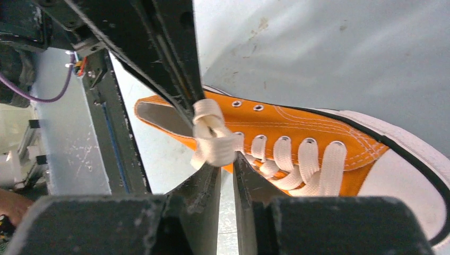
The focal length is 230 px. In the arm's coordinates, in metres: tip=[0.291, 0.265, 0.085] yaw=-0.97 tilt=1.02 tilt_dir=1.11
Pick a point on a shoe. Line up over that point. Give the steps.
Shoe: at (325, 152)
Where the gripper would land: (279, 143)
Offset right in the picture: about 0.054 m
Offset up in the picture: about 0.003 m
Picture right, in the arm's axes = (cos(yaw), sin(yaw)) = (cos(-0.97), sin(-0.97)) = (0.565, -0.825)
Picture up, in the arm's axes = (-sin(yaw), cos(yaw)) = (0.825, 0.565)
Move = offset right * picture right + offset up * picture up = 0.054 * (0.565, -0.825) + 0.003 * (0.825, 0.565) = (0.033, -0.043) m
Target = tip + move = (0.291, 0.265) + (0.033, -0.043) = (0.324, 0.222) m
Distance to move = sqrt(0.033^2 + (-0.043)^2) = 0.054 m
Lined up already (within 0.02 m)? 0.054 >= 0.02, so no
